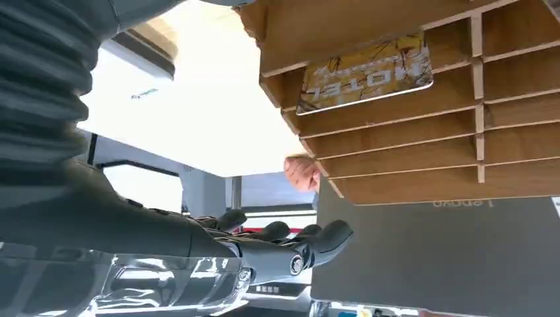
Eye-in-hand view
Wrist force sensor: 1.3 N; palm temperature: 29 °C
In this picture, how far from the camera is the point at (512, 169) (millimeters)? 181 mm
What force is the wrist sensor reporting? 1.3 N
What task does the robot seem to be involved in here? It seems to be handling or sorting a card with lettering on it at a divided rack.
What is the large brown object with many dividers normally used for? It is used for keeping small items sorted in separate compartments.
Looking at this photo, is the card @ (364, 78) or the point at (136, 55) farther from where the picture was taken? the point at (136, 55)
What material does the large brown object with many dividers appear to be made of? Thin wood or plywood
